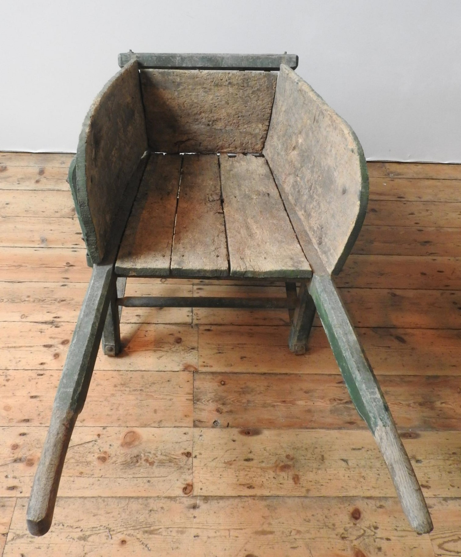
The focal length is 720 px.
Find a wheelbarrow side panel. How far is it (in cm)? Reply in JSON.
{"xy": [317, 170], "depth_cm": 143.5}
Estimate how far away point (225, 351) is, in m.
1.663
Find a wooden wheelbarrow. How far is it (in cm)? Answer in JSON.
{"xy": [217, 221], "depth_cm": 147.0}
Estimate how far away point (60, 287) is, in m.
1.807
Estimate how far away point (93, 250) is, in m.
1.310
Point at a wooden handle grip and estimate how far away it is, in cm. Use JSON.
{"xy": [49, 473], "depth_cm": 105.5}
